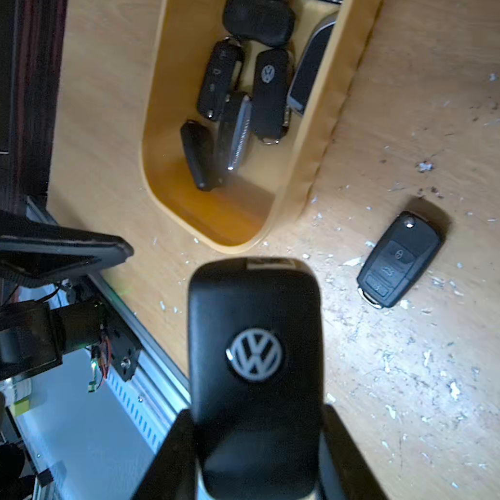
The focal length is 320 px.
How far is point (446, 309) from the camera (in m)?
0.22
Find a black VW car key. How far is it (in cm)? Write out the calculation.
Location: (253, 355)
Edges: (189, 385), (322, 380)
Span in the image = √((322 - 189)² + (385 - 380)²) = 133 px
Real span ≈ 3.2 cm
Distance from the camera = focal length × real span / span in the image = 320 × 3.2 / 133 = 7.7 cm
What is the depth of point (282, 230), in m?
0.29
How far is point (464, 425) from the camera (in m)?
0.22
